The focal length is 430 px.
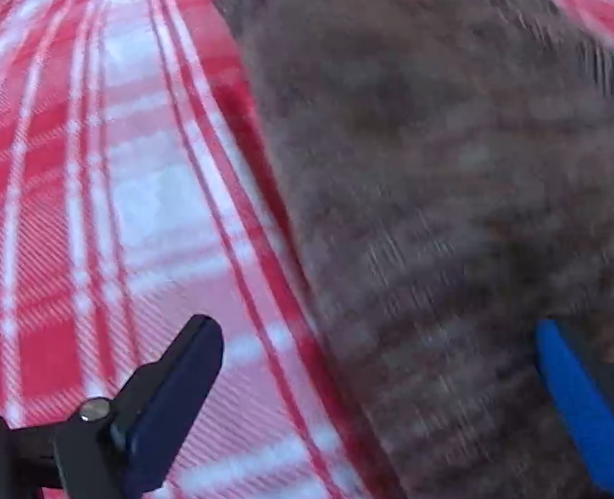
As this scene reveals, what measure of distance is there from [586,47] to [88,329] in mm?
258

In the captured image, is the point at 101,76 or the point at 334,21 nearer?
the point at 334,21

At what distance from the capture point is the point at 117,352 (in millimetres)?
147

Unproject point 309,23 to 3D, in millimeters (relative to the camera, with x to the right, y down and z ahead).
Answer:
(-1, -92, 159)

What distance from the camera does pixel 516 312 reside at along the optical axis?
10.5cm

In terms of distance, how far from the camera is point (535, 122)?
14.4 centimetres

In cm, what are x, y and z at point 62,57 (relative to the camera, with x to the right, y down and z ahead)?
(-20.6, -14.6, 28.3)

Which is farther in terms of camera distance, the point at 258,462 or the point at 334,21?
the point at 334,21

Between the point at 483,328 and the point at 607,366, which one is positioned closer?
the point at 607,366

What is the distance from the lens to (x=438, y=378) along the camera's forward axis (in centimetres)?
10.3

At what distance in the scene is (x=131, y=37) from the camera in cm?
28.6

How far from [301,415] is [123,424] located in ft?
0.224

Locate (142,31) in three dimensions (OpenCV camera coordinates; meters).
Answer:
(-0.137, -0.166, 0.292)

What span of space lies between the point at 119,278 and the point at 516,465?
0.507 ft

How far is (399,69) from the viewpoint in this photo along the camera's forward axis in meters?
0.149

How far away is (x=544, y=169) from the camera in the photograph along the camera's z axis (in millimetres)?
129

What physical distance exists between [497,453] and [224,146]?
6.89 inches

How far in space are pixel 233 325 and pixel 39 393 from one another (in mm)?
86

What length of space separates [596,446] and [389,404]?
0.054m

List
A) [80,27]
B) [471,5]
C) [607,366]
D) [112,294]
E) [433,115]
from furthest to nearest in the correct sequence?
[80,27], [471,5], [112,294], [433,115], [607,366]

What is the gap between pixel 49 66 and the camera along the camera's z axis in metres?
0.277

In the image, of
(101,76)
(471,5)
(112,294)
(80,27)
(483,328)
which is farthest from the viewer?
(80,27)

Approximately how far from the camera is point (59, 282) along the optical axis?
167mm
